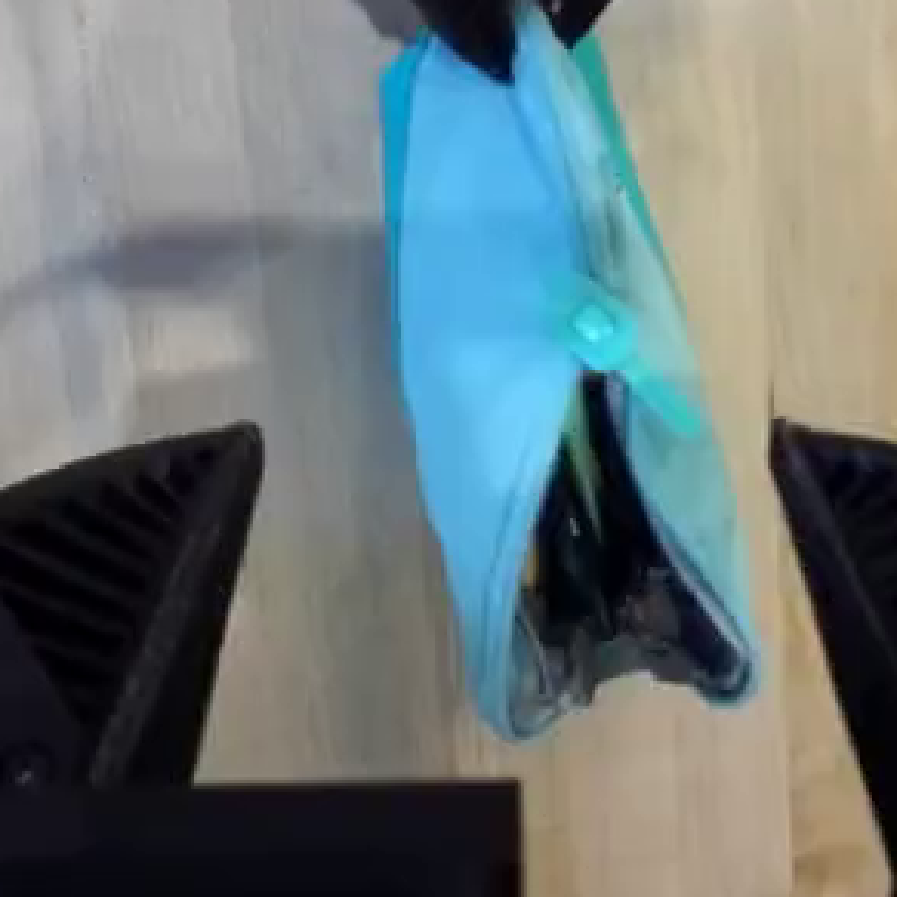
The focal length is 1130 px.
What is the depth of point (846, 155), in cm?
41.8
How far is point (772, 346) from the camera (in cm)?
42.3
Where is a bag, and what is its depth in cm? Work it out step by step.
Location: (645, 584)
Edges: (475, 70), (621, 672)
Apparent span = sqrt((621 - 475)^2 + (672 - 70)^2) = 619 px
Physical span ≈ 19.9 cm
Distance from the camera = focal length * physical span / apparent span = 1130 * 19.9 / 619 = 36.3 cm
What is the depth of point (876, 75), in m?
0.416
